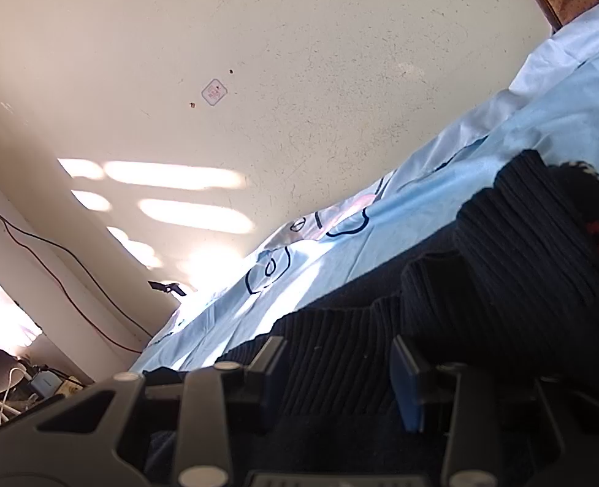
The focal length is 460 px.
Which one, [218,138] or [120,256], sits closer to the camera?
[218,138]

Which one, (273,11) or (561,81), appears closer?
(561,81)

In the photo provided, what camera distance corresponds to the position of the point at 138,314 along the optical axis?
80.5cm

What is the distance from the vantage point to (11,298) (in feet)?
2.417

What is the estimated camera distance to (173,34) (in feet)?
1.451

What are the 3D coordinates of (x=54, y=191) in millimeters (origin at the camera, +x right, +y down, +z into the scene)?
(-426, -88, 696)

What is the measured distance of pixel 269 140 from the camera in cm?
47.5

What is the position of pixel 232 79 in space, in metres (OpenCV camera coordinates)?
(-0.073, -0.171, 0.449)

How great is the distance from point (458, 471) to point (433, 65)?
372 millimetres

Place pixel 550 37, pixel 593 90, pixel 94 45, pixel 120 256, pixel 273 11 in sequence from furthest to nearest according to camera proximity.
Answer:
pixel 120 256
pixel 94 45
pixel 273 11
pixel 550 37
pixel 593 90

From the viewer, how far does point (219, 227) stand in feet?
1.901

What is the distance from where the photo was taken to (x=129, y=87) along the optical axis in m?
0.508

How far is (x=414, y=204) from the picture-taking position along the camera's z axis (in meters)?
0.342

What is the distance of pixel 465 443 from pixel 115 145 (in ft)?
1.984

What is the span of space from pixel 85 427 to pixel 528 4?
391 mm

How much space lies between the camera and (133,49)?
47.3 cm

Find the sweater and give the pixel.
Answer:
[520,275]

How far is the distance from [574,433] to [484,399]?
0.019 metres
